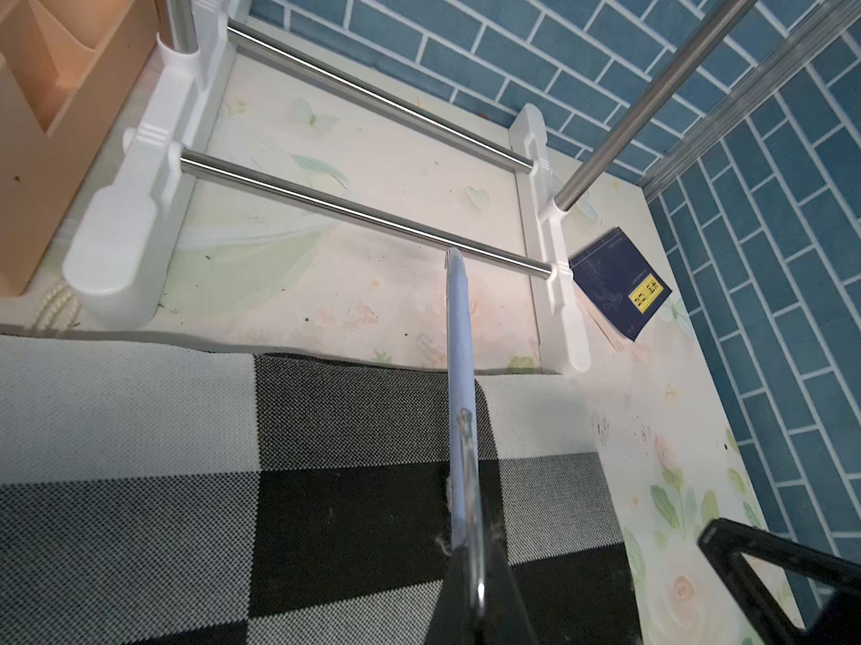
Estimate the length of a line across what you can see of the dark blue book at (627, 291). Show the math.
Physical size ≈ 13.3 cm
Opposite edges: (589, 244), (649, 318)
Size in the image = √((649 − 589)² + (318 − 244)²) = 95 px
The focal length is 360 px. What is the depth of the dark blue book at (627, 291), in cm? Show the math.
Depth = focal length × physical size / size in the image = 360 × 13.3 / 95 = 50.4 cm
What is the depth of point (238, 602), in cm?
19.8
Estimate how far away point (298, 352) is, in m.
0.283
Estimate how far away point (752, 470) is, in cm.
55.3
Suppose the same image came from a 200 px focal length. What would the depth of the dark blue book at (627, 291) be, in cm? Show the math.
Depth = focal length × physical size / size in the image = 200 × 13.3 / 95 = 28.0 cm
